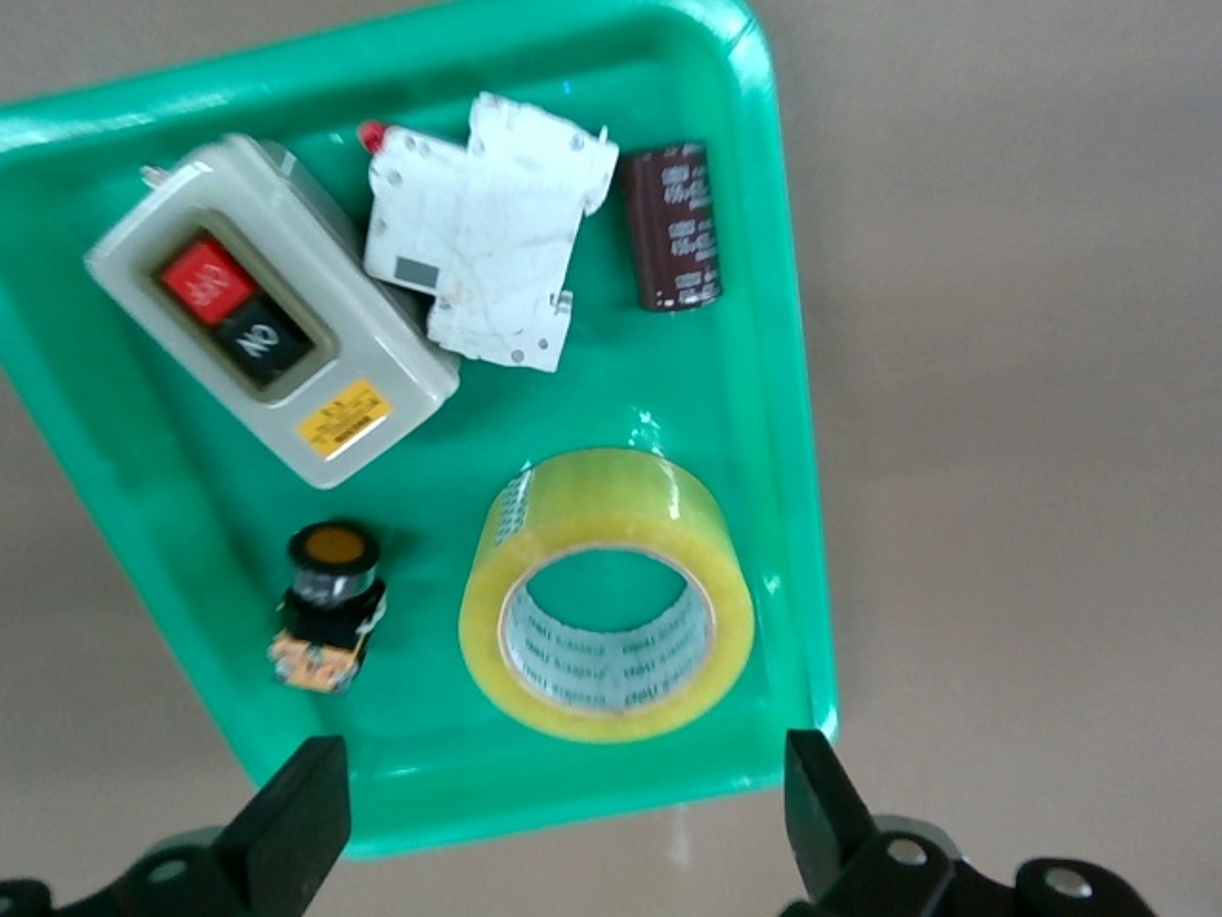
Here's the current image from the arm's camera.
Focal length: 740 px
Suppose a haze effect is added that grows stronger toward the bottom of the picture; which of the small push button located at (329, 602) or the dark capacitor looks hazier?
Answer: The small push button
Sliding the white breaker toward the dark capacitor? Push it left or right, as the camera sees it?
Answer: Right
Would `dist(the tape) < dist(the white breaker)` evaluate to true, with dist measured from the camera?
Answer: No
Which side of the small push button located at (329, 602), right or left in the camera view, faces away from the dark capacitor?
Answer: Left
If the photo is revealed on screen with a downward wipe, which of the dark capacitor or the tape shows up first?
Answer: The dark capacitor
